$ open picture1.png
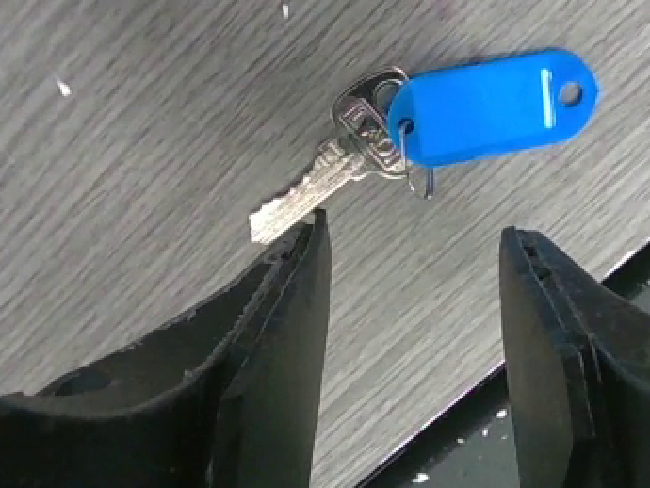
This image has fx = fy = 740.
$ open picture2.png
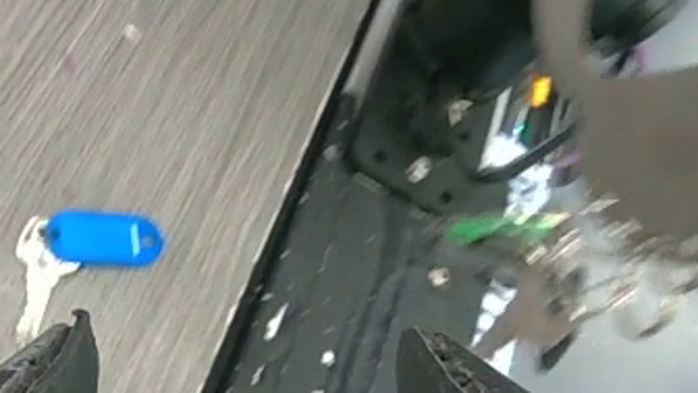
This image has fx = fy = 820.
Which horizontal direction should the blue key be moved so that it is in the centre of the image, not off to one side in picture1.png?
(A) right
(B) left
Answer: (B) left
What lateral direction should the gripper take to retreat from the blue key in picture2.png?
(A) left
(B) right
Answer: (B) right
